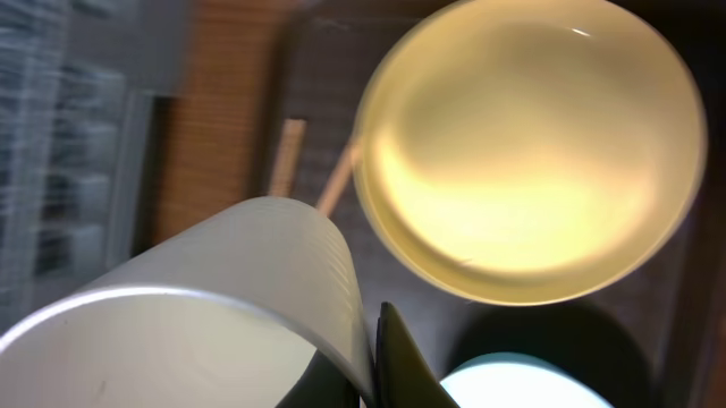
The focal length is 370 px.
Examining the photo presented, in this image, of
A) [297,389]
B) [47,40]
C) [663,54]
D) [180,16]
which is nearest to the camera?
[297,389]

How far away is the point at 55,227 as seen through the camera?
0.849ft

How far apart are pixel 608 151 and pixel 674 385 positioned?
135 mm

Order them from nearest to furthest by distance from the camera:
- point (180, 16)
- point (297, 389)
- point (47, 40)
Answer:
point (297, 389) < point (47, 40) < point (180, 16)

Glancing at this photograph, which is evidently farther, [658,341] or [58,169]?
[58,169]

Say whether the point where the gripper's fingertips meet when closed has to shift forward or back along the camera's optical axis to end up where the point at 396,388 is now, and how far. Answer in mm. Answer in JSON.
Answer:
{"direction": "back", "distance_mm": 37}

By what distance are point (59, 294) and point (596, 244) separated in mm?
361

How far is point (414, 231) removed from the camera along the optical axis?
0.808 ft

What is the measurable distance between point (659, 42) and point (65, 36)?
0.359m

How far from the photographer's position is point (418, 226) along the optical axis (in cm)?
24.6

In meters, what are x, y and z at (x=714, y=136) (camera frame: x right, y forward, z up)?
(0.192, 0.198, 0.036)

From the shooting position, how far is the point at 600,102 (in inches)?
8.21

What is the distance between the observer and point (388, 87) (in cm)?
24.4

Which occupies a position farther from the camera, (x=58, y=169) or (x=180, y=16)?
(x=180, y=16)

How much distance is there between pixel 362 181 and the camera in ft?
0.808

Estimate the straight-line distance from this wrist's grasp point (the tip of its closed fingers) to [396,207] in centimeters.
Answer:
15.7

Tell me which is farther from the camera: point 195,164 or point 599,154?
point 195,164

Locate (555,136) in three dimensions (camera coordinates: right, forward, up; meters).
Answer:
(0.117, 0.218, 0.039)

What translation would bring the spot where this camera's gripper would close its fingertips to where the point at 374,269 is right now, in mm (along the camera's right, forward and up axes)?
(11, 169, -13)

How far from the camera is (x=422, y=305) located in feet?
0.825

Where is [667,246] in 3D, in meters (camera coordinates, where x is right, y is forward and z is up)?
(0.172, 0.203, -0.025)

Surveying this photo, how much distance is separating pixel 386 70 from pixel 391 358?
211 mm

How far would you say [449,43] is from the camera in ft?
0.760

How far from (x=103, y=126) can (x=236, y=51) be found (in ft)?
0.390

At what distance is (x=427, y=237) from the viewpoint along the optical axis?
245 millimetres

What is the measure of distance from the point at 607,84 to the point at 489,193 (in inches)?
3.47

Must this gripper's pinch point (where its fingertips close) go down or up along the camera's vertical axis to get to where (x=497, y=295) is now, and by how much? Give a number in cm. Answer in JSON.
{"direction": "down", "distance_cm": 2.1}
